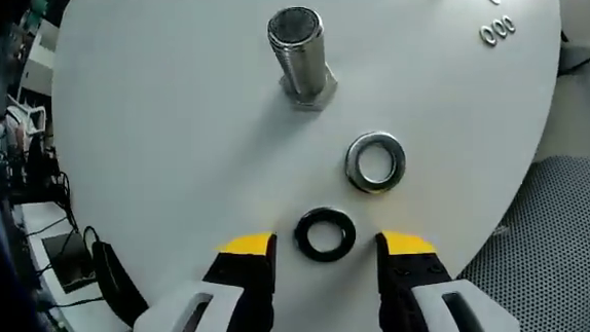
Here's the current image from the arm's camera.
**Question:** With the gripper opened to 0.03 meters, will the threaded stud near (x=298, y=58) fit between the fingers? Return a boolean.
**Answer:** true

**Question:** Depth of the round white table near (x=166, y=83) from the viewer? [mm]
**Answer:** 134

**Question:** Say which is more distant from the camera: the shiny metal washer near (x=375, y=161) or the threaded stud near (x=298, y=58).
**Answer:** shiny metal washer

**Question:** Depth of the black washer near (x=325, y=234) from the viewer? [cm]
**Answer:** 12.4

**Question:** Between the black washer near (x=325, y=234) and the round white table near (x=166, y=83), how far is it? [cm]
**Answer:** 16.2

